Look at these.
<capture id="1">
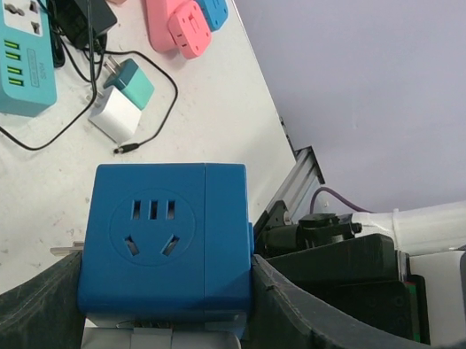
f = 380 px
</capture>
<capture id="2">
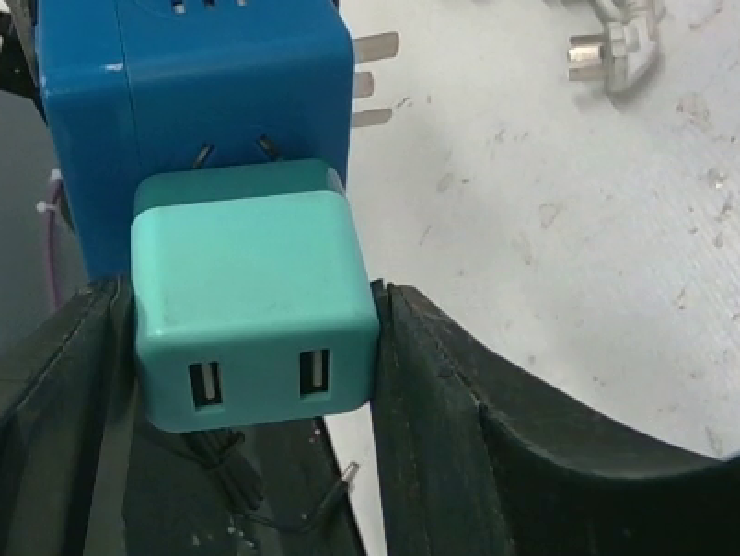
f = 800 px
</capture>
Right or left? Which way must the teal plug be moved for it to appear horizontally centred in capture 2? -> Right.
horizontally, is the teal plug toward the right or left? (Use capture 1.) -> Left.
